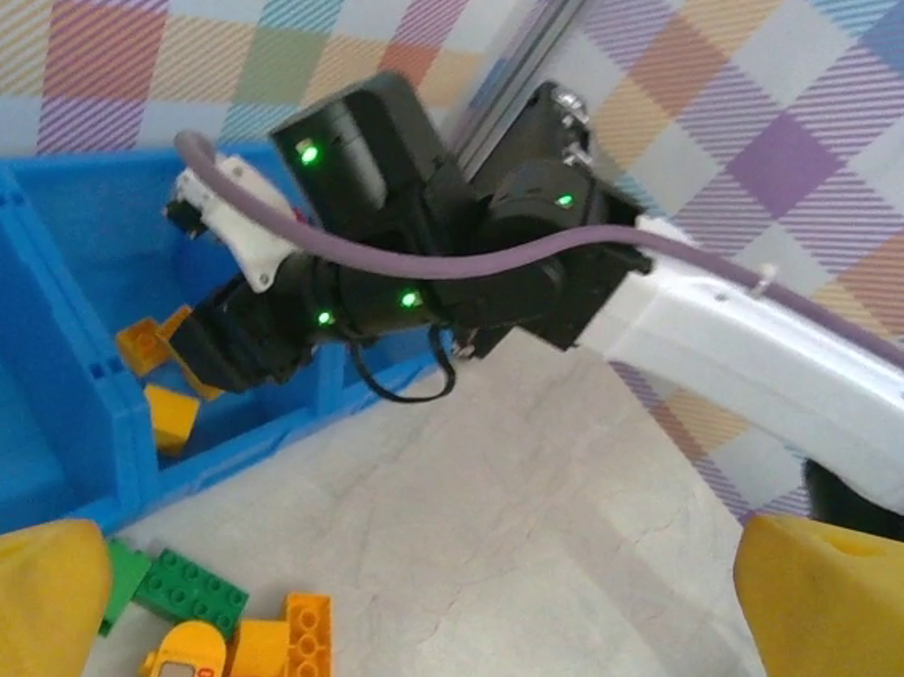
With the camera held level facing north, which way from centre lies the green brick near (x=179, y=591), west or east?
west
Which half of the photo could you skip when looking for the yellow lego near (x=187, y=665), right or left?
right
